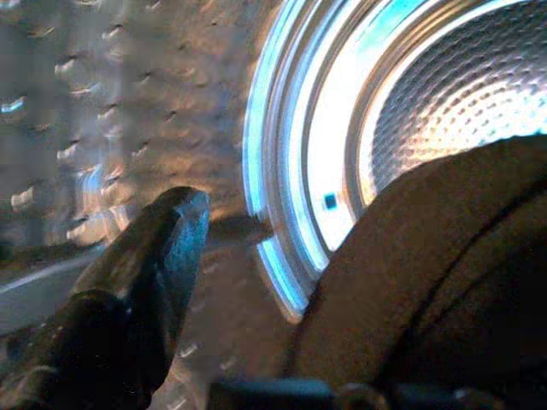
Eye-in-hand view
Q1. For the log: distance between the point at <19, 193> and the point at <280, 54>? (in inches) A rough figure will do.
A1. Approximately 12 inches.

Q2. For the log: distance between the point at <332, 25> and the point at <108, 156>? (in inches) A rough figure will do.
A2. Approximately 12 inches.

Q3. For the log: distance between the point at <135, 380> and the point at <303, 222>? (in inches) A rough figure will do.
A3. Approximately 17 inches.

Q4. How far is the point at <303, 222> from where the picture was taken? (in inches) A rough figure will do.
A4. Approximately 19 inches.

Q5. What's the depth to the point at <11, 173>? (in inches) A rough figure will do.
A5. Approximately 10 inches.

Q6. What's the z-distance of the point at <108, 156> from the camera? (in inches) A rough figure will do.
A6. Approximately 13 inches.

Q7. depth of the point at <280, 54>
(in inches) A rough figure will do.
A7. Approximately 17 inches.

